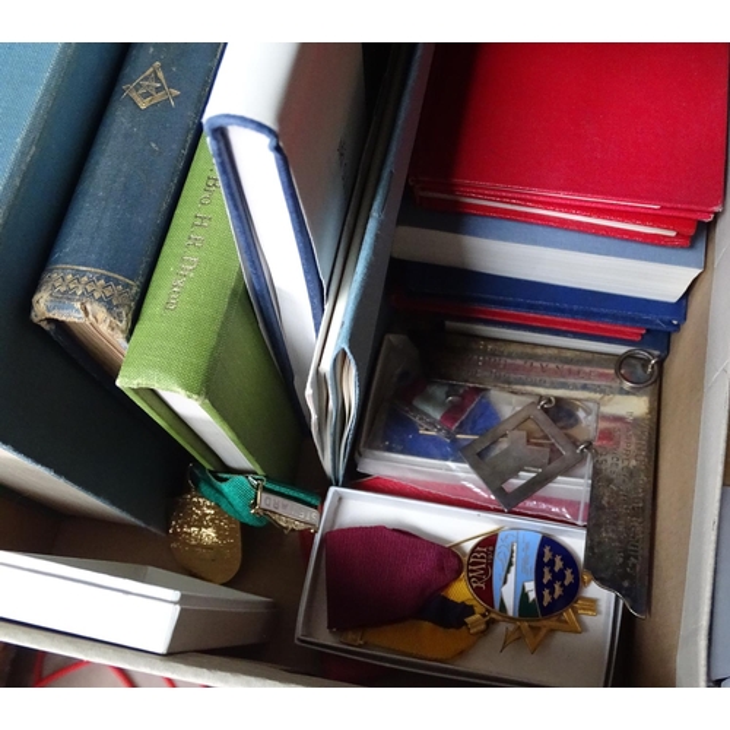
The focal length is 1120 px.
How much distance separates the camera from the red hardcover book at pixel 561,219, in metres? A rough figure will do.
The red hardcover book at pixel 561,219 lies at roughly 0.38m from the camera.
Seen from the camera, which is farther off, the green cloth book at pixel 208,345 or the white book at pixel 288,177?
Between the green cloth book at pixel 208,345 and the white book at pixel 288,177, the object deeper in the scene is the green cloth book.
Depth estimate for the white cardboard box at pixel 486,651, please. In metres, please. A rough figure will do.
The depth of the white cardboard box at pixel 486,651 is 0.41m.
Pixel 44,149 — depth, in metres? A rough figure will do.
In this image, the depth of pixel 44,149 is roughly 0.34m.
